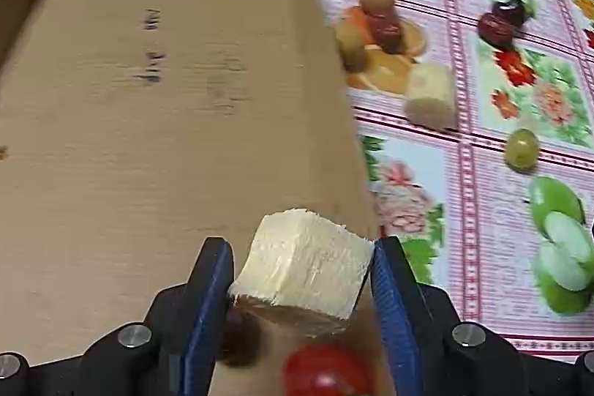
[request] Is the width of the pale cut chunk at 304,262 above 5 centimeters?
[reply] Nope
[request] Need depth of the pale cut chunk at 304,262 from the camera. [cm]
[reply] 10.4 centimeters
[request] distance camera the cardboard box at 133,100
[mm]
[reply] 234 millimeters
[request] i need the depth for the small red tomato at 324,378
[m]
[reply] 0.135 meters
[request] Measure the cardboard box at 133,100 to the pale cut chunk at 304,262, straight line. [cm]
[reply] 16.6 centimeters
